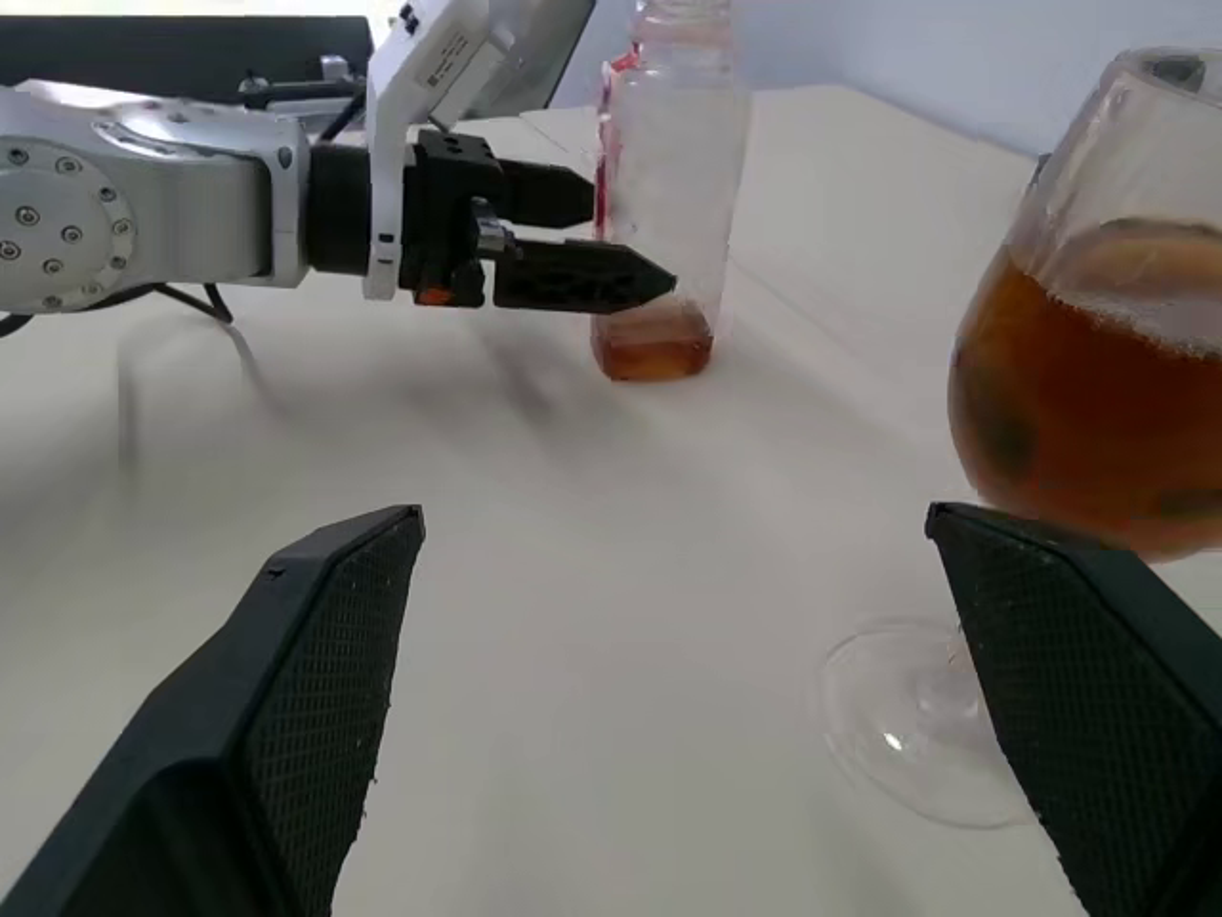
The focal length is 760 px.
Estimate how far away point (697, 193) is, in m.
0.311
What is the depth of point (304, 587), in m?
0.072
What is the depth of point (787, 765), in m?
0.217
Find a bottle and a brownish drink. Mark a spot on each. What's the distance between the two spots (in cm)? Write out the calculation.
Bottle: pixel (676, 104), depth ≈ 28.7 cm
Brownish drink: pixel (659, 342), depth ≈ 35.1 cm
Offset across the image ≈ 8.2 cm
Depth offset = 35.1 - 28.7 = 6.4 cm
Distance = √(offset across the image² + depth offset²) = √(8.2² + 6.4²) = 10.4 cm
